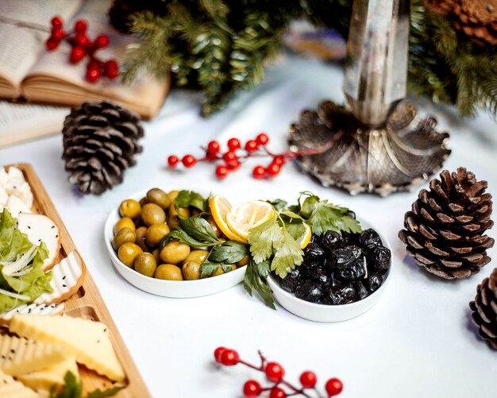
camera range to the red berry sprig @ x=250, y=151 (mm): 795
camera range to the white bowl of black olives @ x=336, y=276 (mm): 632
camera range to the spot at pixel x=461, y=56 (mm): 793
